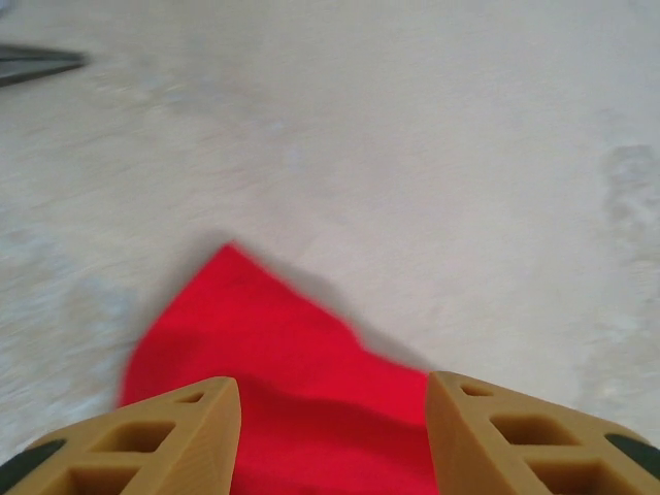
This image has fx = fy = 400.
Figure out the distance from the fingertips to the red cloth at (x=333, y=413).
108 millimetres.

